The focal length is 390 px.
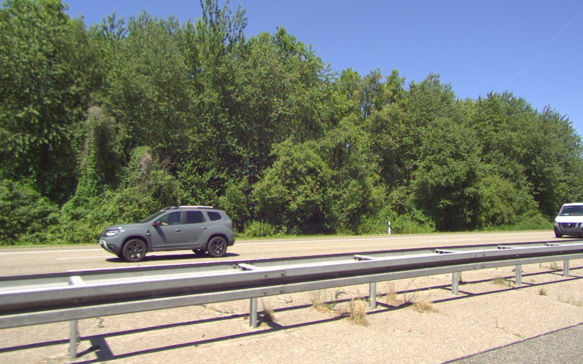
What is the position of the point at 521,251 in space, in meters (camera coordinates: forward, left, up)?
(7.38, -4.20, -1.23)

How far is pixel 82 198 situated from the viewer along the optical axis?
24.1m

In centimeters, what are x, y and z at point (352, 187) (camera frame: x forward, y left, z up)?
(3497, -536, -48)

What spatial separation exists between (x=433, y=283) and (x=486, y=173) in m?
43.3

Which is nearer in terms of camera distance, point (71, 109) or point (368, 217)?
point (71, 109)

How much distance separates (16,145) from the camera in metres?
22.3

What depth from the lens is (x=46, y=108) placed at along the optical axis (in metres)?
24.6

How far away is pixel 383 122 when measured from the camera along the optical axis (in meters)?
41.3

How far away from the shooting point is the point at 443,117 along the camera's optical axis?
42917 millimetres

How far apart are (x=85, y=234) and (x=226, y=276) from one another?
72.8ft

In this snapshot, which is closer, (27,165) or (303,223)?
(27,165)

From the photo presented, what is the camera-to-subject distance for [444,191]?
138 feet

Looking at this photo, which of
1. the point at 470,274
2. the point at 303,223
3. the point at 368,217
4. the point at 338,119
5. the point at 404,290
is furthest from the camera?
the point at 338,119

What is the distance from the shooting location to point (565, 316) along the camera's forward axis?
219 inches

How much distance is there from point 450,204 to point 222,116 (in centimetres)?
2726

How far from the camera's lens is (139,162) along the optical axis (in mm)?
26351

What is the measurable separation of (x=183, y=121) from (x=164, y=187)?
5.65 metres

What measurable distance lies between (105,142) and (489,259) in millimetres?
24303

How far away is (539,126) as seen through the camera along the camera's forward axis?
5342 cm

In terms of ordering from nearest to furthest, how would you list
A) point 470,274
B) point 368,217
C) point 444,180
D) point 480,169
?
1. point 470,274
2. point 368,217
3. point 444,180
4. point 480,169

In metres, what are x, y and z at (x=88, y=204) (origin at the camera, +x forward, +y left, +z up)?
(24.11, 12.95, -1.33)

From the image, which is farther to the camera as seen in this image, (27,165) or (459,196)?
(459,196)

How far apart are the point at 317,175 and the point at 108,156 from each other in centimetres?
1578
